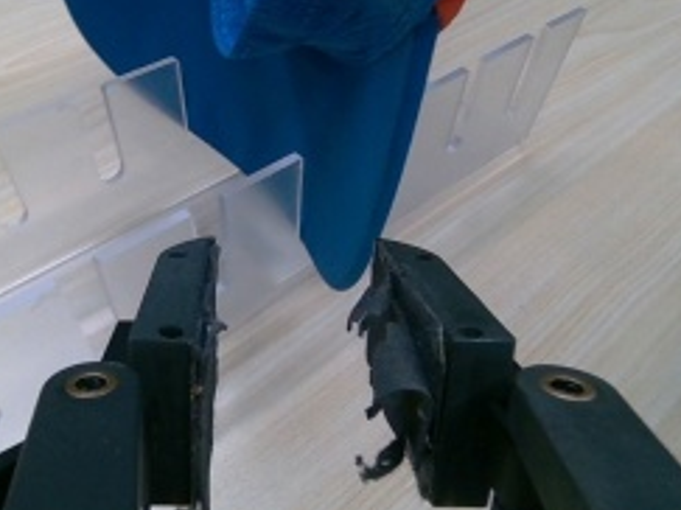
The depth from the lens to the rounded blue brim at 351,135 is 15.9 centimetres.
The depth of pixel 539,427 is 6.8 centimetres.
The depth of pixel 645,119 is 33.6 centimetres.
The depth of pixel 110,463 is 5.7 centimetres.
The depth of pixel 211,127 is 22.3 centimetres.
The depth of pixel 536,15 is 40.2 centimetres.
